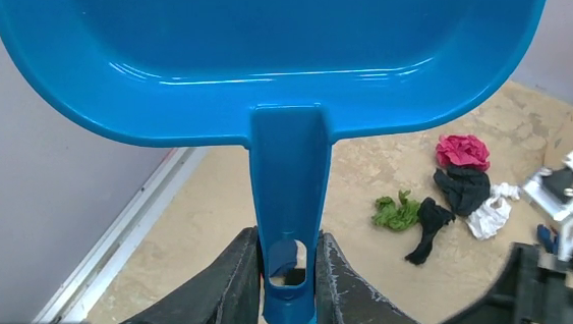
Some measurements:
Comparing how far the surface at (36, 204) and the surface at (511, 49) are from the camera, the farther is the surface at (36, 204).
Checking the surface at (559, 89) against the blue dustpan near (261, 11), the farther from the camera turns out to be the surface at (559, 89).
By my estimate, the surface at (284, 176) is 11 cm from the camera.
In this image, the depth of the surface at (346, 106) is roughly 11 cm.
